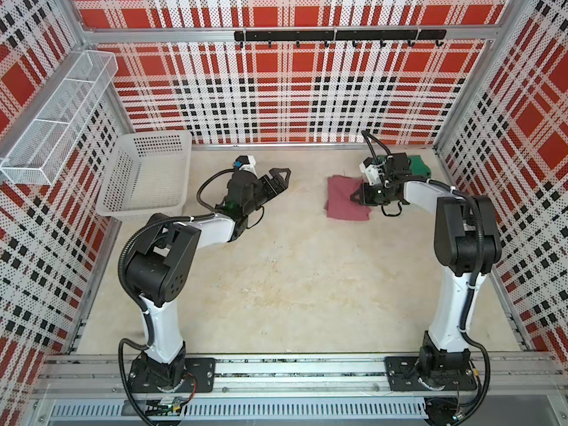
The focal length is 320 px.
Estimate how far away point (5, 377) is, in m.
0.662
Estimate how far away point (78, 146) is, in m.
0.918
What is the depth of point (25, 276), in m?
0.721
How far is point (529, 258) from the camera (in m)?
0.843
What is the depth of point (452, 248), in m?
0.564
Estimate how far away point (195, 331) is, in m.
0.822
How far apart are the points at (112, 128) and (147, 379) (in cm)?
78.9
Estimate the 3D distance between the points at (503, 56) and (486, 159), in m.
0.308
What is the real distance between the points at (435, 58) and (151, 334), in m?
1.064
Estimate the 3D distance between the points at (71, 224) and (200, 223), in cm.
51.0
